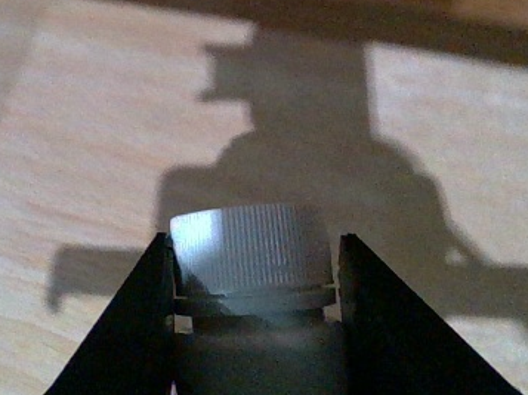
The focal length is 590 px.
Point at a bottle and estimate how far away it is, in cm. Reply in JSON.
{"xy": [262, 392], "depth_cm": 8.1}
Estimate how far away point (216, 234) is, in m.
0.09
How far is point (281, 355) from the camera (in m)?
0.08
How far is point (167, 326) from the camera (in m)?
0.08
